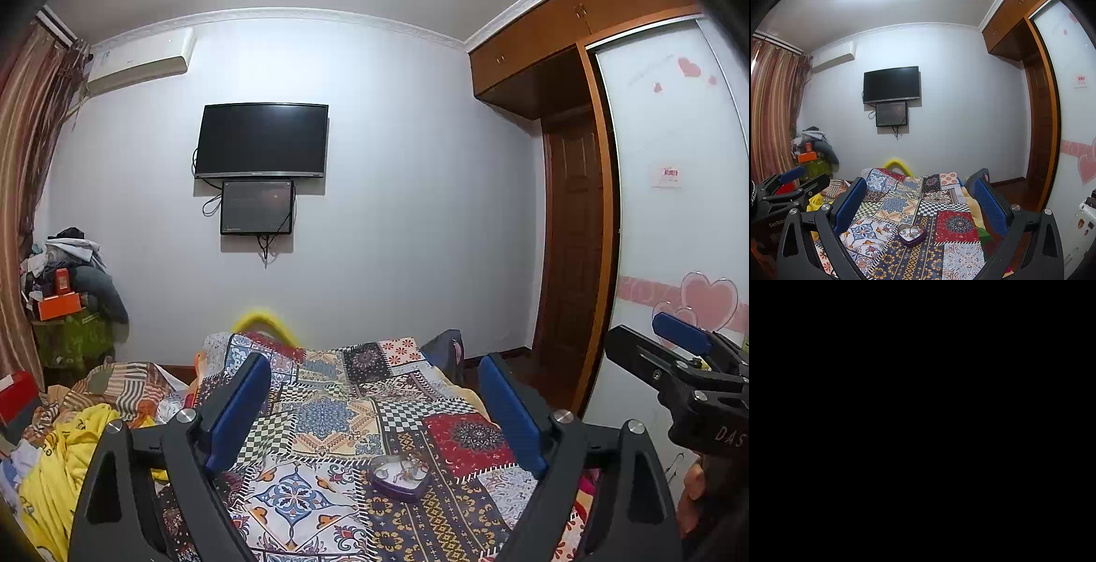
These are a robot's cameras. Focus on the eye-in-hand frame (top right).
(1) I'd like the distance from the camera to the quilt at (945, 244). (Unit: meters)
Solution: 0.331 meters.
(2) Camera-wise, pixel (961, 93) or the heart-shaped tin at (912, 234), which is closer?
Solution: The heart-shaped tin at (912, 234).
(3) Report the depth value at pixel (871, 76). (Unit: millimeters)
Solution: 1484 millimeters.
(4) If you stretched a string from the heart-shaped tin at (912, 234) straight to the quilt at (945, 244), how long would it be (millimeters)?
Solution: 121 millimeters.
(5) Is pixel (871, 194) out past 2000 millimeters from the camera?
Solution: No.
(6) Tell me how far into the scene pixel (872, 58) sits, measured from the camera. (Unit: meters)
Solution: 1.519 meters.
